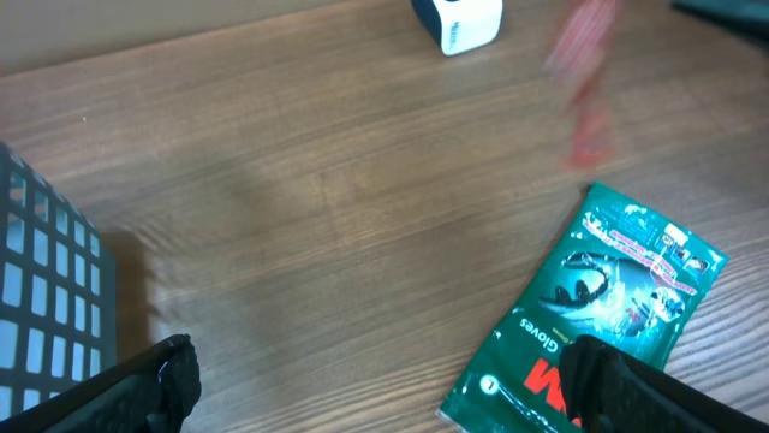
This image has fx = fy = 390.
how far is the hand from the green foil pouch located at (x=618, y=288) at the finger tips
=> 348 millimeters.
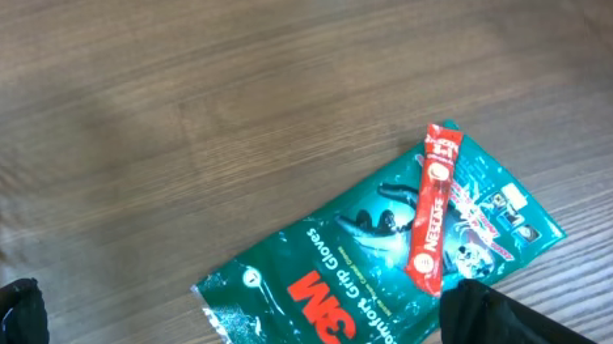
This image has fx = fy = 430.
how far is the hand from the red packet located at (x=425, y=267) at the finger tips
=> 292 millimeters.
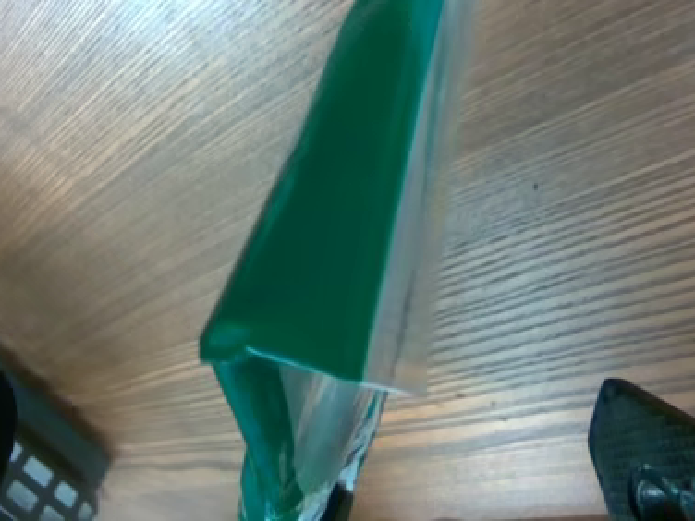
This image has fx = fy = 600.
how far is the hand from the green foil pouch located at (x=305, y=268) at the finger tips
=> 51 millimeters.
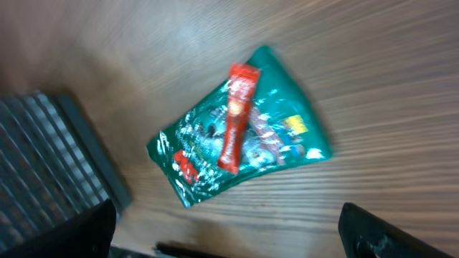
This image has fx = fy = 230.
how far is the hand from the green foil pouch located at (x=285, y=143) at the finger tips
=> 189 millimeters.
